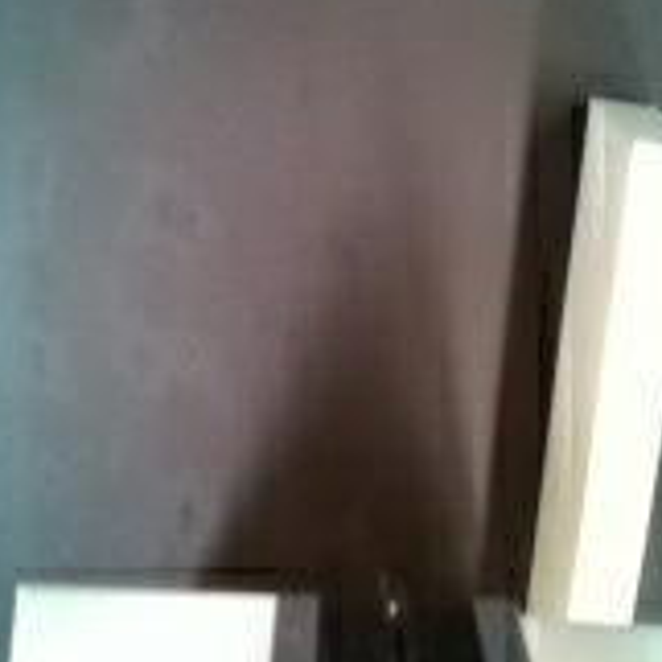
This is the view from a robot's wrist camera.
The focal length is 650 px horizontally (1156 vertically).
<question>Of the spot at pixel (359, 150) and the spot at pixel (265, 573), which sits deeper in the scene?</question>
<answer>The spot at pixel (265, 573)</answer>
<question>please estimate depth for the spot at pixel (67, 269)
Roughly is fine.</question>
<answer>0.20 meters</answer>
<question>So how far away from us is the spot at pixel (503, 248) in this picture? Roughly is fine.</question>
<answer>0.20 meters</answer>
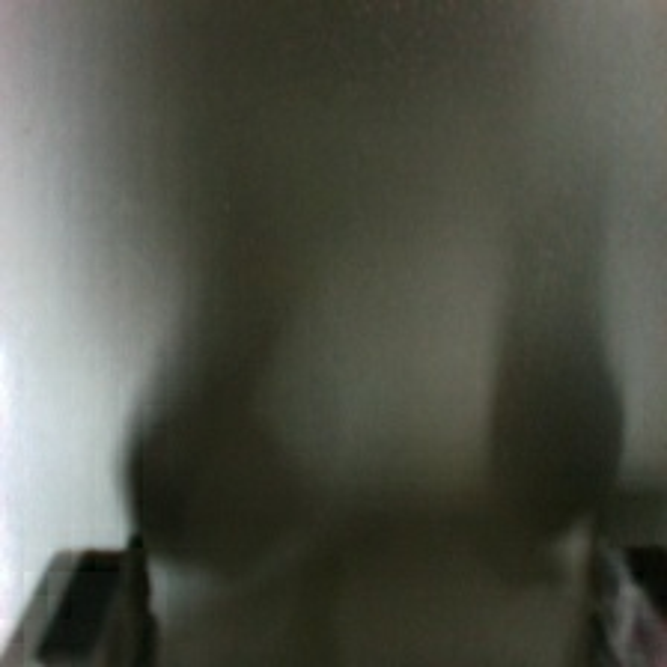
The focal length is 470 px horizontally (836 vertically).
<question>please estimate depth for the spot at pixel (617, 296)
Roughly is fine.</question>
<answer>0.08 meters</answer>
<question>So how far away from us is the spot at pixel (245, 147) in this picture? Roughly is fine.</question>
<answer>0.07 meters</answer>
